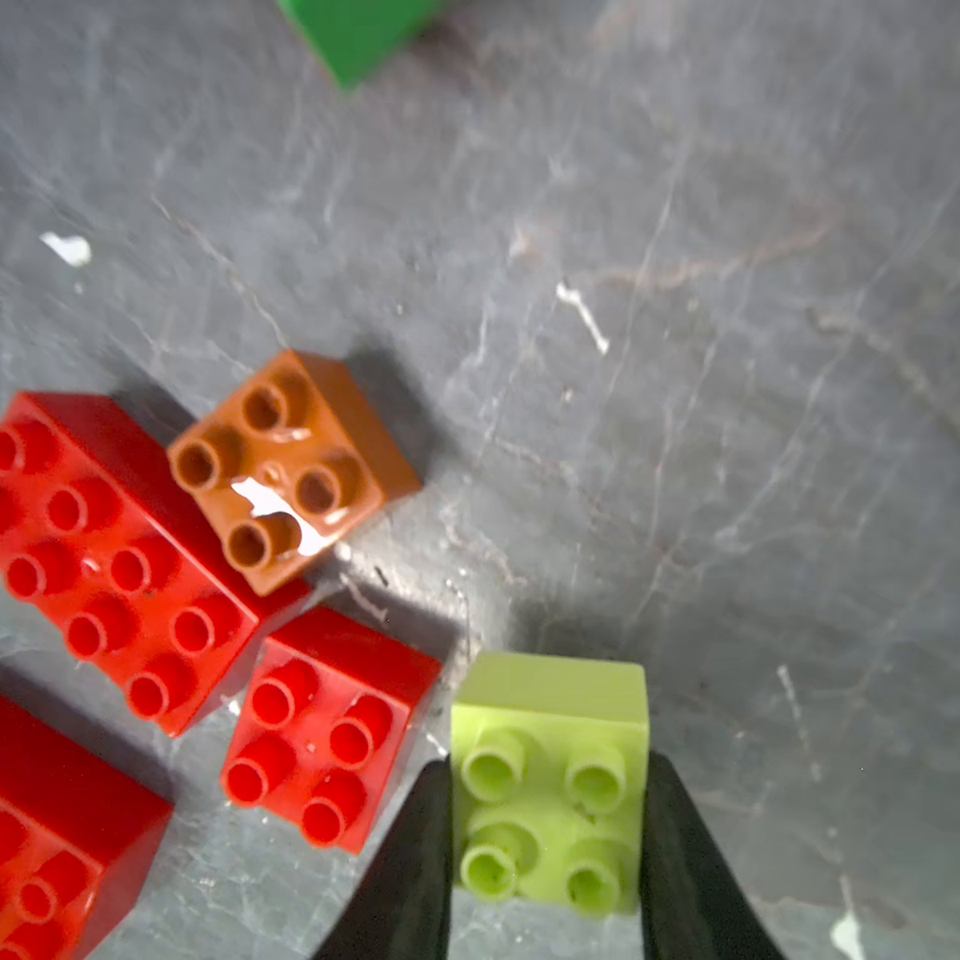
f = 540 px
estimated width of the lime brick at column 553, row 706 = 2.9 cm
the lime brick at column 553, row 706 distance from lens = 8.5 cm
